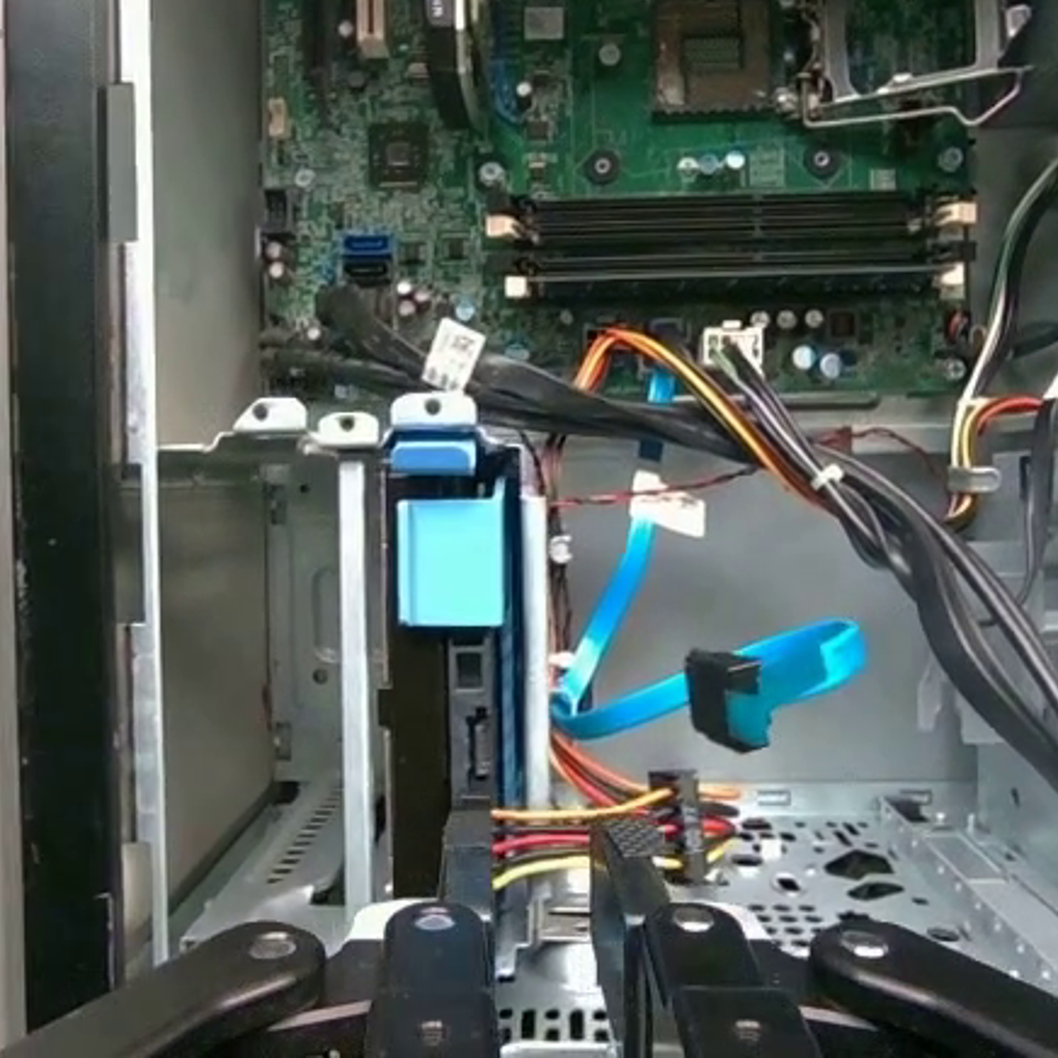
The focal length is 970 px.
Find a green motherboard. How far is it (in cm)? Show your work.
Location: (639, 37)
Endpoints: (265, 144), (967, 144)
Size in pixels = 967 - 265 = 702 px
True size ≈ 24.3 cm
Distance = focal length · true size / size in pixels = 970 · 24.3 / 702 = 33.6 cm
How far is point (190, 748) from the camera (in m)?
0.27
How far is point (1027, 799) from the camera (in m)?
0.30
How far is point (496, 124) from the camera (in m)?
0.34
